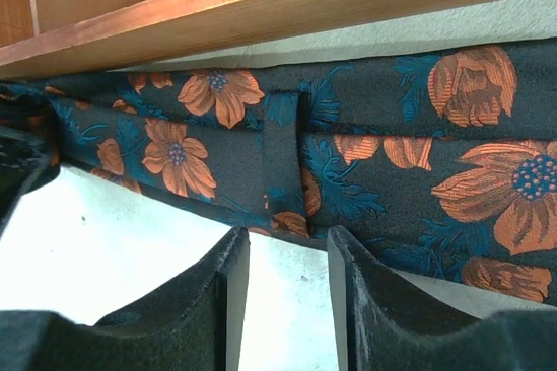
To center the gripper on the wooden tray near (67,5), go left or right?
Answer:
With respect to the fingers, the wooden tray is located on the left.
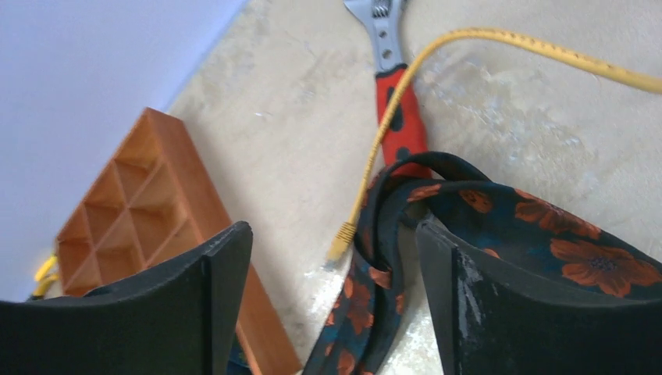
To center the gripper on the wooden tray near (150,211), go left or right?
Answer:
With respect to the fingers, the wooden tray is located on the left.
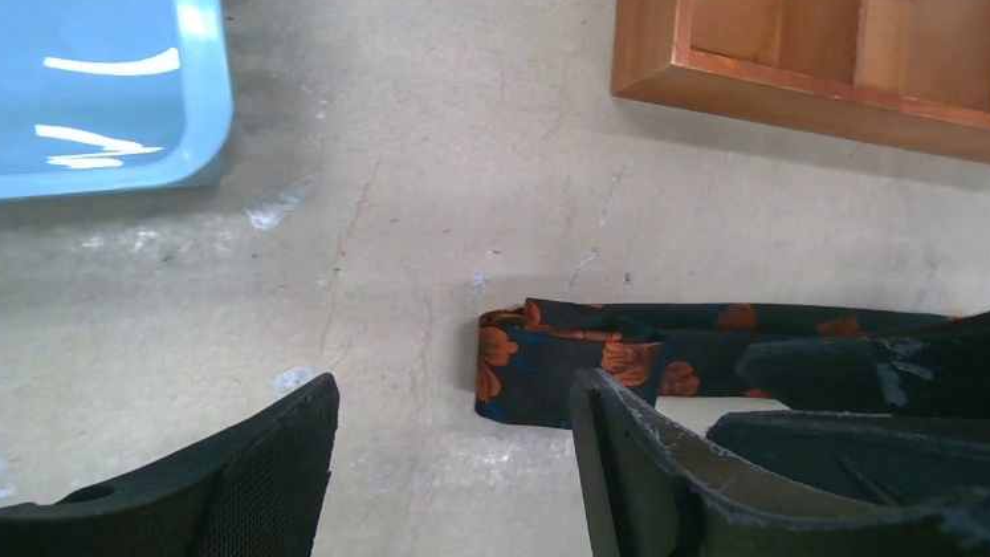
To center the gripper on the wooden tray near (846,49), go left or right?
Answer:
With respect to the fingers, the wooden tray is located on the right.
